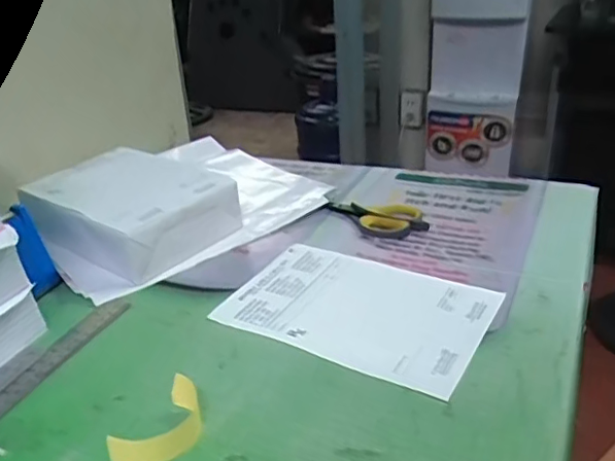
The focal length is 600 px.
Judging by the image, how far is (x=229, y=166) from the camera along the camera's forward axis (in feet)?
2.555

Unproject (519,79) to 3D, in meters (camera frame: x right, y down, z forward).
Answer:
(0.562, -0.399, 1.588)

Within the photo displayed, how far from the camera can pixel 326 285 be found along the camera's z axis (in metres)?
0.530

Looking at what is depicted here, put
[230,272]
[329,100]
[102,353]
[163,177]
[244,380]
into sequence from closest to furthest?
[244,380] < [102,353] < [230,272] < [163,177] < [329,100]

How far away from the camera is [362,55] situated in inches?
67.40

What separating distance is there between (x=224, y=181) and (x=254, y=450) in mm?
299

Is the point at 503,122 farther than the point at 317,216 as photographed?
Yes

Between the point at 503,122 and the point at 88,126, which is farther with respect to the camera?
the point at 503,122

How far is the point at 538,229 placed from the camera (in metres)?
0.574

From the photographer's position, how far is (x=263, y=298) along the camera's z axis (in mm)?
519

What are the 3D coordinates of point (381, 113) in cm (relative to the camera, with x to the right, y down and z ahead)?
(25.6, -40.4, 207.3)

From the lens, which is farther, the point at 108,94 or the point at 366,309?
the point at 108,94

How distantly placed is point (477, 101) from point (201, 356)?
1.361 metres

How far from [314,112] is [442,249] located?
1.479m

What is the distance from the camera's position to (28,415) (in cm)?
42.4

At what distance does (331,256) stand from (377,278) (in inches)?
2.23

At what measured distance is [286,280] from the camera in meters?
0.544

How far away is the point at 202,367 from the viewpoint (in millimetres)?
448

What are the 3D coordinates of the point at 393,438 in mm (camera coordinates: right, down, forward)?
(54, 131, 378)

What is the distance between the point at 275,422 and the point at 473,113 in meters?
1.444

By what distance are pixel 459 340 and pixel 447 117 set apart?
137.5cm

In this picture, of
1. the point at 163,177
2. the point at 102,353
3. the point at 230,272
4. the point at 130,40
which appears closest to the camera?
the point at 102,353

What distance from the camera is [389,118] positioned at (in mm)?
2063
